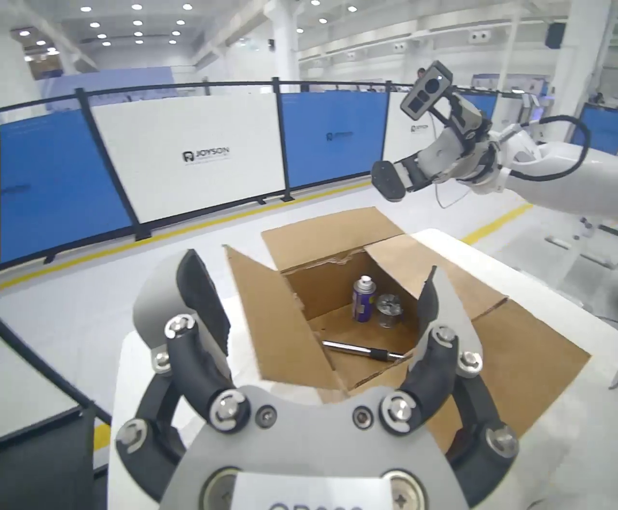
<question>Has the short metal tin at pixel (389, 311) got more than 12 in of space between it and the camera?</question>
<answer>yep</answer>
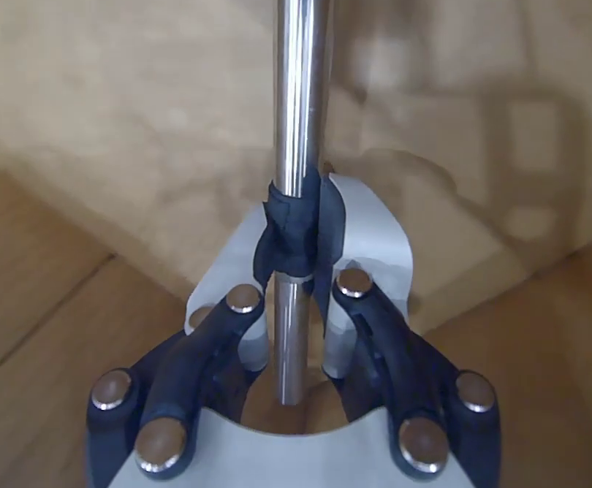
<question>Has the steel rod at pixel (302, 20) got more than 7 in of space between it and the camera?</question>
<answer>nope</answer>
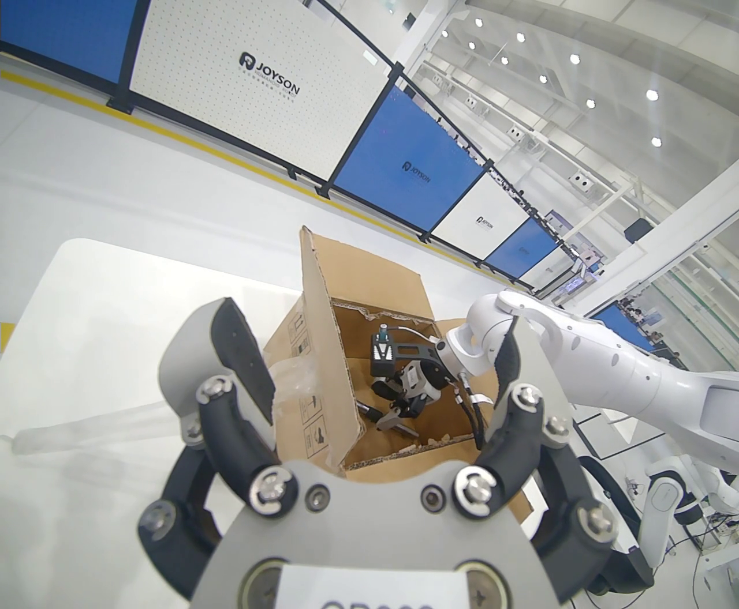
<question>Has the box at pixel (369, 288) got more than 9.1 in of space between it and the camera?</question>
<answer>yep</answer>
